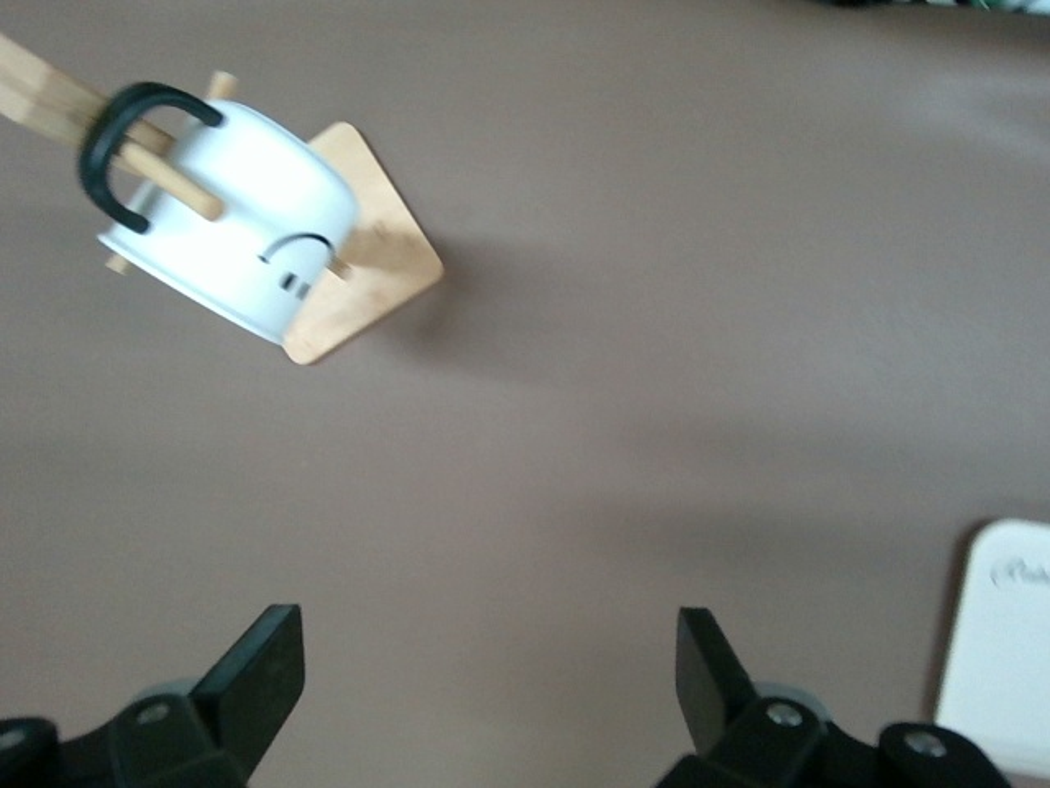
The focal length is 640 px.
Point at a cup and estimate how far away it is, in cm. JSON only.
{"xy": [250, 263], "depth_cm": 29.0}
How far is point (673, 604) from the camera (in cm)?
57.9
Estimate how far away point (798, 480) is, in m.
0.569
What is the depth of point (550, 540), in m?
0.580
